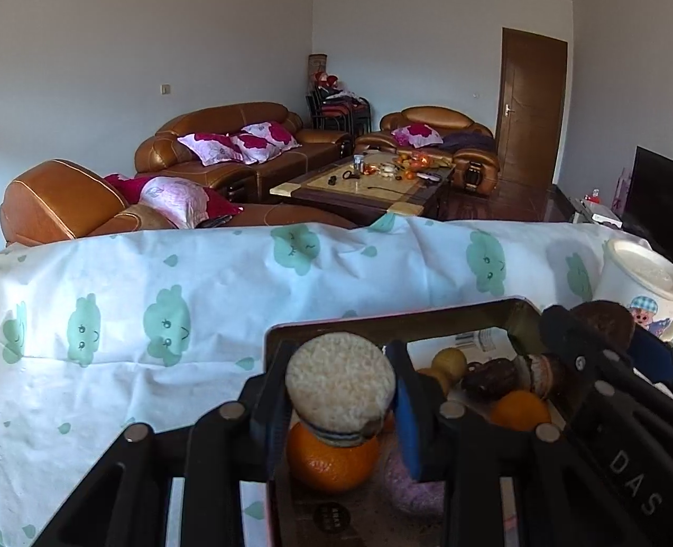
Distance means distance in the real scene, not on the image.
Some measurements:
[INFO] the spot at (363, 218)–the spot at (172, 162) distance: 156 centimetres
[INFO] depth at the spot at (172, 162): 206 centimetres
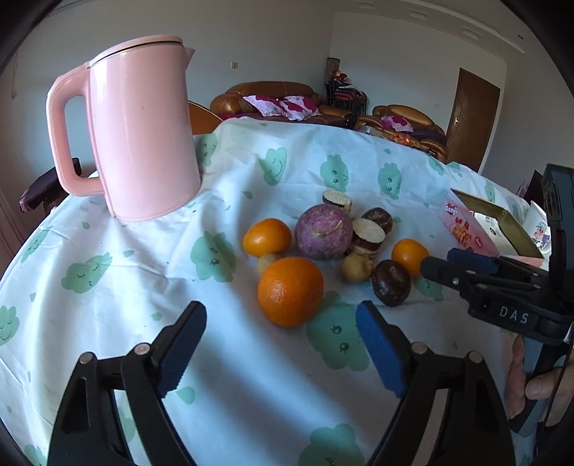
[INFO] the spot at (445, 158)–the spot at (178, 396) distance: 373 centimetres
[INFO] depth at the spot at (438, 150): 244 centimetres
